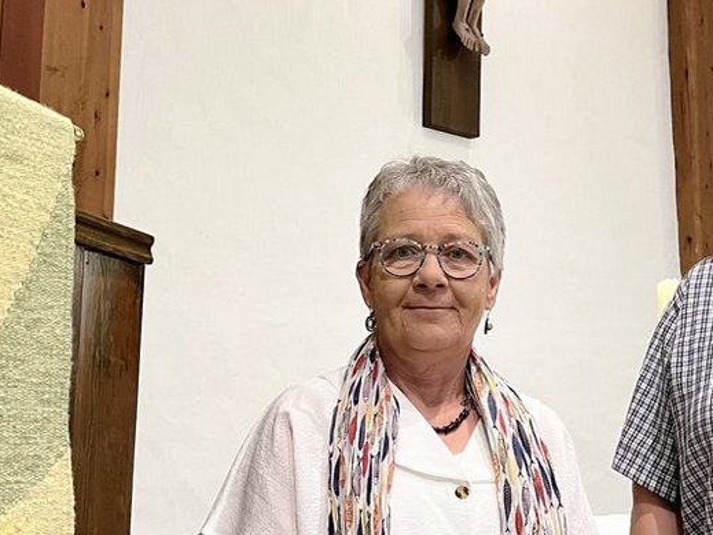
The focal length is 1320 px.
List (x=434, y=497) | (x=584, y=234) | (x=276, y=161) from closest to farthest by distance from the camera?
(x=434, y=497) < (x=276, y=161) < (x=584, y=234)

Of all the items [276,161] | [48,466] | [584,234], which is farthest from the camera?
[584,234]

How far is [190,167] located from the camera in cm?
310

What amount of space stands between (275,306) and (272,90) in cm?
54

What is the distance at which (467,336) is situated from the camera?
1521mm

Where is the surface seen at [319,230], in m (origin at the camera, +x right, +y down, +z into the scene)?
(-0.09, -0.09, 3.34)

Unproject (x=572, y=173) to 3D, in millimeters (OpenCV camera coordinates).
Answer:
(653, -283, 3980)

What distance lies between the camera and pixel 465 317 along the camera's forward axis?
4.95 ft

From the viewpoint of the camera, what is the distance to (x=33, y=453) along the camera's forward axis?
3.36ft

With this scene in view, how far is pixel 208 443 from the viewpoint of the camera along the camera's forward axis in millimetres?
3021

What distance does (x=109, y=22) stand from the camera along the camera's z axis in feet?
9.83

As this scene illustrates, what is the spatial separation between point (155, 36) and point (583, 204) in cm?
150

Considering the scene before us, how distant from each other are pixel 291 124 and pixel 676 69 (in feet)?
5.47

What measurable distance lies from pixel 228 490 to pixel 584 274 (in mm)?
2620

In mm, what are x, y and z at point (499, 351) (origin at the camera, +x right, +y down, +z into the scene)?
(394, 230, 3634)

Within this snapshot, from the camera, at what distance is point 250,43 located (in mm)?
3279

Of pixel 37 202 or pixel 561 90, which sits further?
pixel 561 90

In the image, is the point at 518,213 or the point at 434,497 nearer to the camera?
the point at 434,497

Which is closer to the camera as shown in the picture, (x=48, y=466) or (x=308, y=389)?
(x=48, y=466)

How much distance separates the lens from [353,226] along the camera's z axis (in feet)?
11.2

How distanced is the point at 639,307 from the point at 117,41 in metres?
1.92

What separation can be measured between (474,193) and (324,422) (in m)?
0.33

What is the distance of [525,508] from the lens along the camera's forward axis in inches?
56.9
